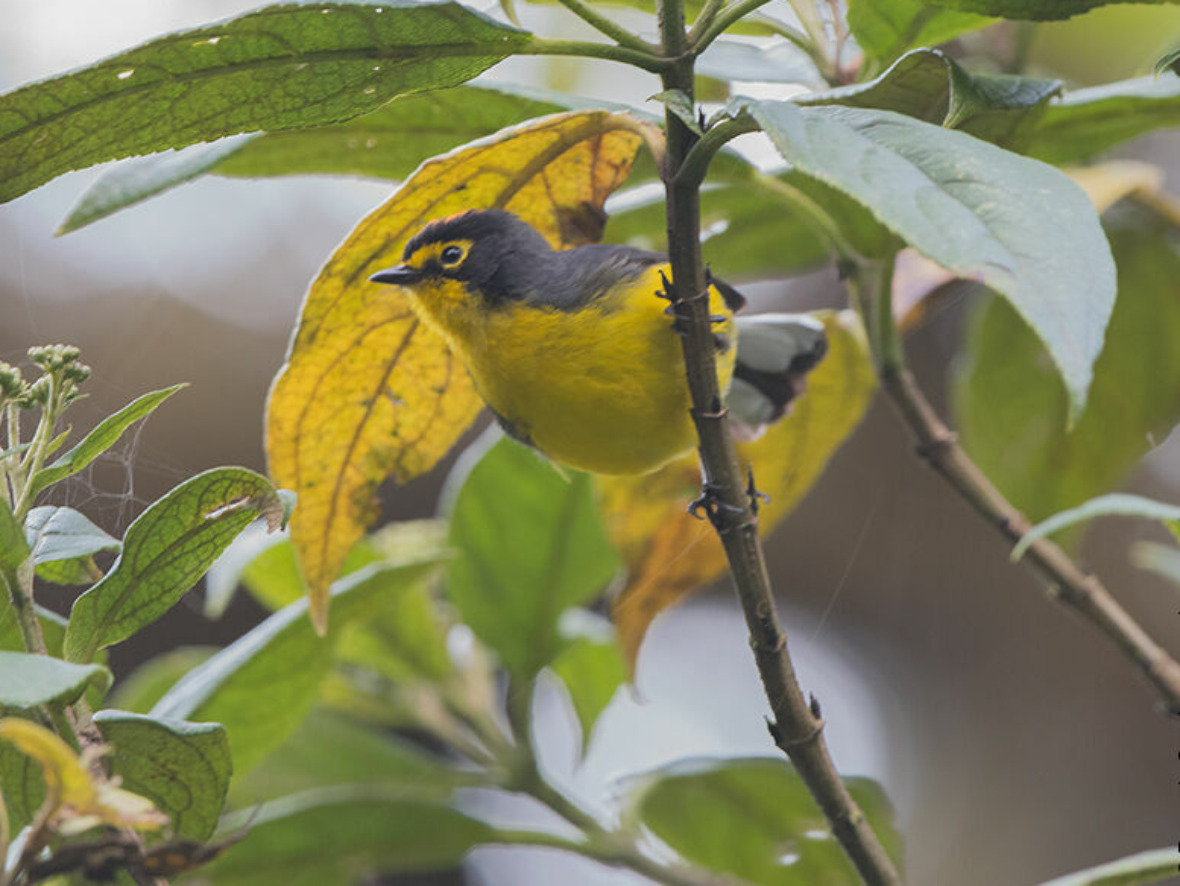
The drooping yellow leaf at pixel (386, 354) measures 0.041 m across.
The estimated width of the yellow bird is 0.052 m.
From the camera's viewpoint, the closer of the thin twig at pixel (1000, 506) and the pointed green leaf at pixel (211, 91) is the pointed green leaf.
